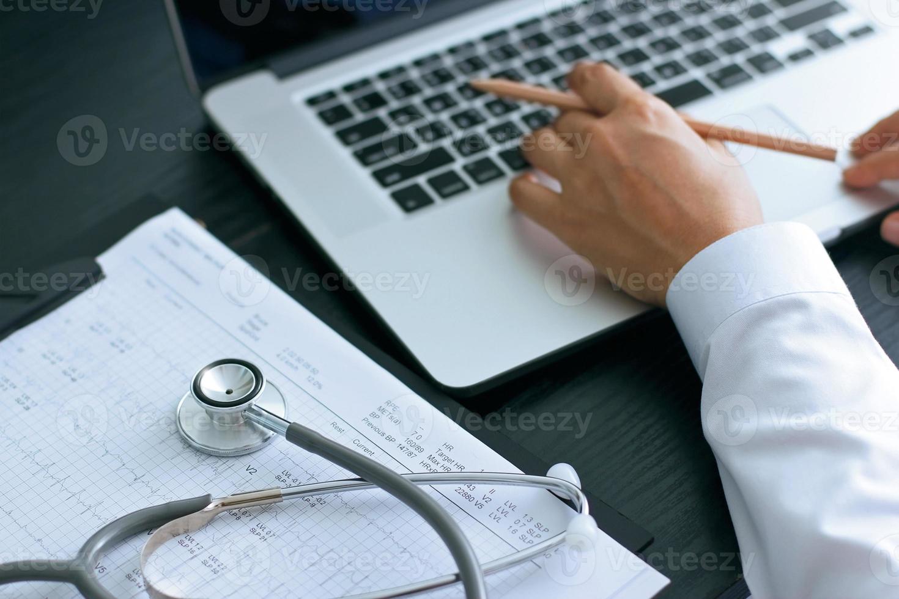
Input: the stethoscope chest piece or the spot at 29,202 nearer to camera
Output: The stethoscope chest piece, I think.
Input: Check: the laptop trackpad nearer than 300 mm to camera?
Output: No.
Input: Give the depth of the pencil at 691,122 relative to the camera.
Output: Estimated at 633 mm.
Input: what is distance of the keyboard key at 413,166 to the camera
Output: The camera is 634 mm from the keyboard key at 413,166.
Input: distance from camera to the white shirt cuff?
Output: About 546 mm from the camera.
